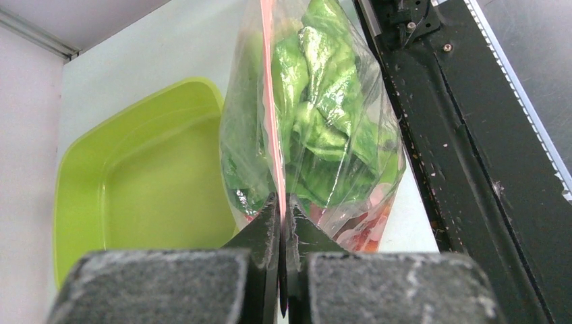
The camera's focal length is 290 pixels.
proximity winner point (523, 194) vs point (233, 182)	Point (233, 182).
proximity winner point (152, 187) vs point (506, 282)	Point (506, 282).
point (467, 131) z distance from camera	34 centimetres.
